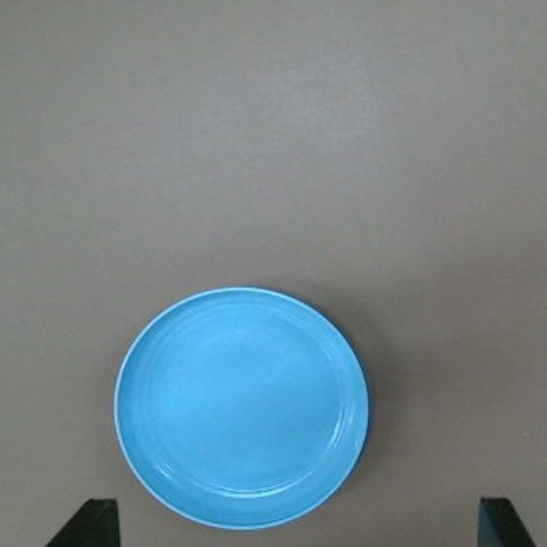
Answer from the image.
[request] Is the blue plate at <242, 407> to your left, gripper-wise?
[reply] yes
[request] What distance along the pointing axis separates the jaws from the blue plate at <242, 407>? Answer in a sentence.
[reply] Projected onto the approach axis, the distance from the fingertips to the blue plate at <242, 407> comes to 32.3 cm.
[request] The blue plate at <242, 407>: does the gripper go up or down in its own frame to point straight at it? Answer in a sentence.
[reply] In the gripper frame, pointing straight at the blue plate at <242, 407> requires the gripper to move down.
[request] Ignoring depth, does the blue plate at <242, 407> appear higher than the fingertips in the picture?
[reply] Yes.
